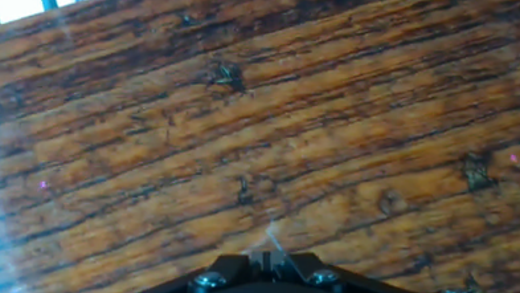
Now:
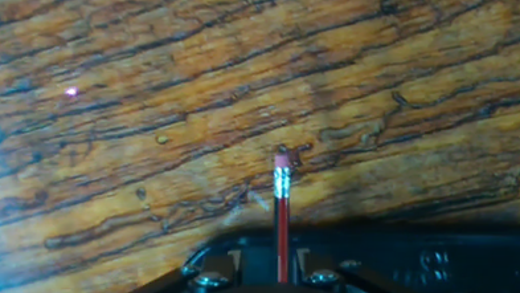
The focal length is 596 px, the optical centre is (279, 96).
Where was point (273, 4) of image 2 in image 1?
[146, 197]
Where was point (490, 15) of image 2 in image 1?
[331, 205]
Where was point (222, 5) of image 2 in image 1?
[103, 199]
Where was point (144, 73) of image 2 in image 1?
[35, 257]
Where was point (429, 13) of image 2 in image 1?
[280, 204]
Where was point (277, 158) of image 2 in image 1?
out of view
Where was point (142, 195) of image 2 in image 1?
out of view
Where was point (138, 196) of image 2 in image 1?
out of view
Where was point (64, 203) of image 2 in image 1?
out of view
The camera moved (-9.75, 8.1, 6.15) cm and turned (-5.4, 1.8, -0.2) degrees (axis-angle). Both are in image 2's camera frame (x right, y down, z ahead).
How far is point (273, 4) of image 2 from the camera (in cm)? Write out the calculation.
Same point in image 1: (146, 197)
Lens distortion: small
Corrected for the turn = (146, 197) rotated by (5.4, -1.8, 0.2) degrees = (128, 140)
Shift in x = 128 - 273 = -145 px
Pixels from centre = 128 - 279 = -151 px
Depth = (focal length × move right - pixels from centre × move ahead) / shift = (596 × (-9.75) - (-151) × 6.15) / (-145) = (-5811 - (-928.65)) / (-145) = -4882.35 / (-145) = 33.7 cm
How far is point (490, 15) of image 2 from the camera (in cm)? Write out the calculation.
Same point in image 1: (331, 205)
Lens distortion: small
Corrected for the turn = (331, 205) rotated by (5.4, -1.8, 0.2) degrees = (311, 148)
Shift in x = 311 - 490 = -179 px
Pixels from centre = 311 - 279 = 32 px
Depth = (focal length × move right - pixels from centre × move ahead) / shift = (596 × (-9.75) - 32 × 6.15) / (-179) = (-5811 - 196.8) / (-179) = -6007.8 / (-179) = 33.6 cm
